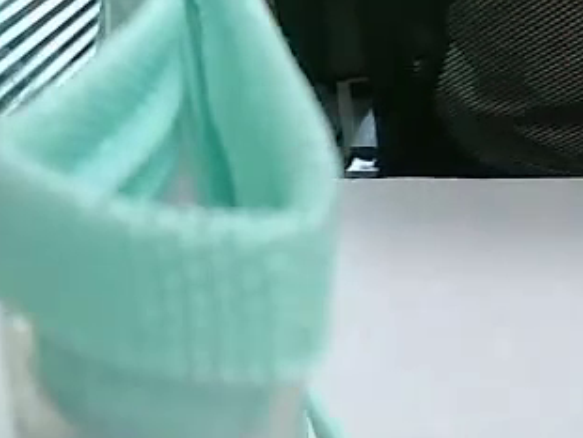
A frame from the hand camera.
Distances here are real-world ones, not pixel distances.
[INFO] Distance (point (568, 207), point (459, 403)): 154 mm
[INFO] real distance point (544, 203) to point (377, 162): 306 mm
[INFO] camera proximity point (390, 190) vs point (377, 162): point (390, 190)
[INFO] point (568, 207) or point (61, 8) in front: point (568, 207)
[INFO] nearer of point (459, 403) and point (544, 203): point (459, 403)
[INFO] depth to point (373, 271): 438 mm
